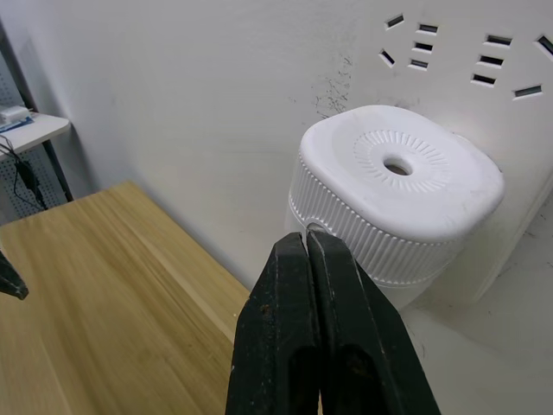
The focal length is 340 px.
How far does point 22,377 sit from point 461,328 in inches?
13.75

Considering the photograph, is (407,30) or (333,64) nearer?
(407,30)

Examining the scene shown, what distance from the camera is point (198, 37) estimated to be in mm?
275

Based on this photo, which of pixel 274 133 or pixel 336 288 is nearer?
pixel 336 288

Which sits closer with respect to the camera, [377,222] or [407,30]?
[377,222]

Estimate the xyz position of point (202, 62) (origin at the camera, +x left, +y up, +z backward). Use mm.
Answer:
(63, 121, -283)

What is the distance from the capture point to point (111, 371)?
0.298 m

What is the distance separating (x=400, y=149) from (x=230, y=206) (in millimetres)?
258

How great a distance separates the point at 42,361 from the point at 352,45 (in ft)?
1.179

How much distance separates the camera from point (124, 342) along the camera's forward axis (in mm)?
321

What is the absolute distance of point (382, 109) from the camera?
0.405ft

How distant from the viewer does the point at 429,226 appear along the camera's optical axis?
0.088m

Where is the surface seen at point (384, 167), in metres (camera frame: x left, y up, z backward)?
(-0.033, 0.012, -0.105)

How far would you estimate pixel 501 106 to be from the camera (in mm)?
114

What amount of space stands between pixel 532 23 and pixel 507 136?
0.034m

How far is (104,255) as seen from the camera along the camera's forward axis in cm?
41.4

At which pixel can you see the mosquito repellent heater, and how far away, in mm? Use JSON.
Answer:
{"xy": [397, 194], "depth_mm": 96}

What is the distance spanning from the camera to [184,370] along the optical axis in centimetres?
30.2
